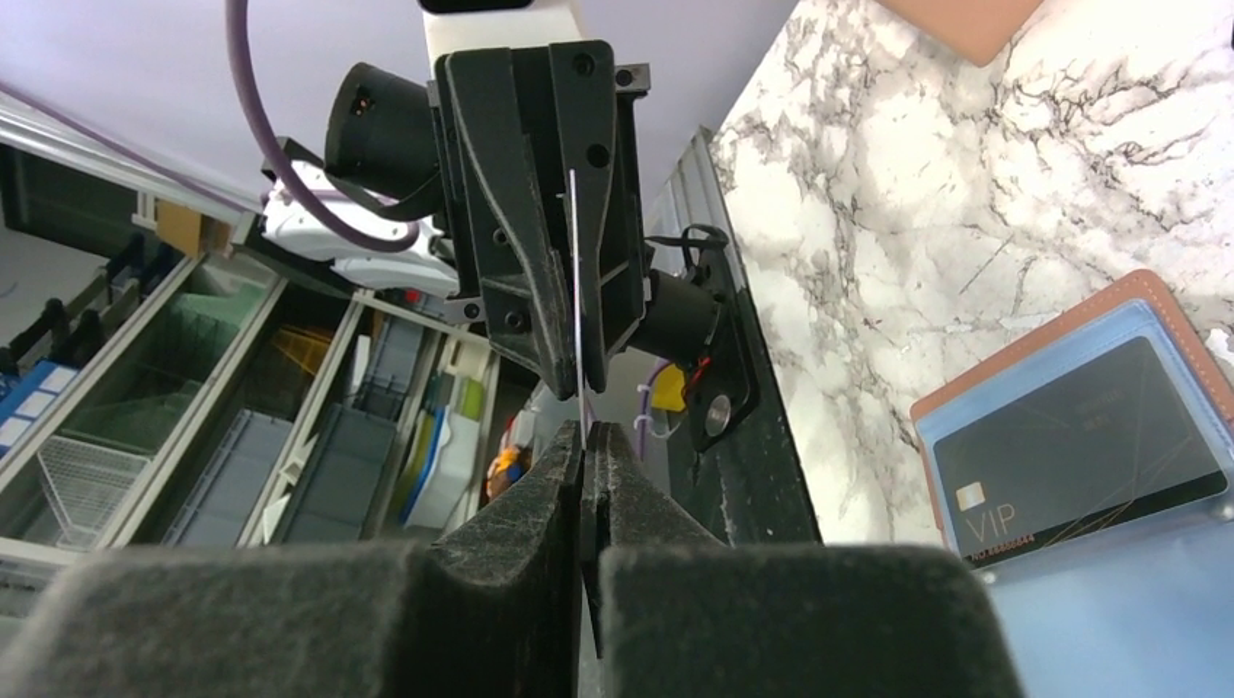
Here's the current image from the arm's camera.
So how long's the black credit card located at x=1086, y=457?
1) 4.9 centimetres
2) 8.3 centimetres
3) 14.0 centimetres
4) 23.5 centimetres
2
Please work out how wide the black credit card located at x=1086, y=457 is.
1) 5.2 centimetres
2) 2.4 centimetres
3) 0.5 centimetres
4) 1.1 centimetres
1
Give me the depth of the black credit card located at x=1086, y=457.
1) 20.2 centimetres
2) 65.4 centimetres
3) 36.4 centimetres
1
